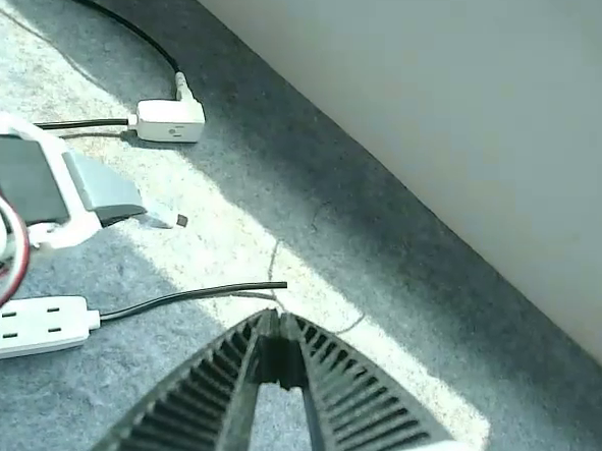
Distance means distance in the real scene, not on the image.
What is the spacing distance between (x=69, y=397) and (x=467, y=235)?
358 mm

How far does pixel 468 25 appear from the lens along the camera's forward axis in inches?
12.81

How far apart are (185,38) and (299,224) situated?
0.196 meters

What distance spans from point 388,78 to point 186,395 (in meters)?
0.348

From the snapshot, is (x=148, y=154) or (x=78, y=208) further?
(x=148, y=154)

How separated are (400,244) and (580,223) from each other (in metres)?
0.147

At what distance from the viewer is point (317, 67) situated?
417 mm

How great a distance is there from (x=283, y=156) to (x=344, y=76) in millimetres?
90

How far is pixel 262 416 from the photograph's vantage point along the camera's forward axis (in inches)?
12.23

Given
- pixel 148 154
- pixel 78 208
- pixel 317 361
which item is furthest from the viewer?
pixel 148 154

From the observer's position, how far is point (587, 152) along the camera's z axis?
13.24 inches

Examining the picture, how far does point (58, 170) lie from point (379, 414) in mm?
174

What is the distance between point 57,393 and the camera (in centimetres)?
27.2

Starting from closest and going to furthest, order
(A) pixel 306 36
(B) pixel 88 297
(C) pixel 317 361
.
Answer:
(C) pixel 317 361 → (B) pixel 88 297 → (A) pixel 306 36

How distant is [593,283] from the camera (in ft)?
1.337

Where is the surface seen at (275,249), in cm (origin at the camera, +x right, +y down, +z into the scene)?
(-2.0, 1.9, 36.4)

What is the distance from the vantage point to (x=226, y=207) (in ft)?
1.187

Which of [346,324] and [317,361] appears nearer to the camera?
[317,361]

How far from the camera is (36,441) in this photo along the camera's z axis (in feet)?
0.852

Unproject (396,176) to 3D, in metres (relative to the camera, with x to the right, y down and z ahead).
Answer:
(0.094, -0.048, 0.448)

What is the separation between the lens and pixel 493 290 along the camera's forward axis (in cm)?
44.2

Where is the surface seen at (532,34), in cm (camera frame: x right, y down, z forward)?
(15.5, -12.8, 30.6)

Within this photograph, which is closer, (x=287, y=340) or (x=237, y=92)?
(x=287, y=340)
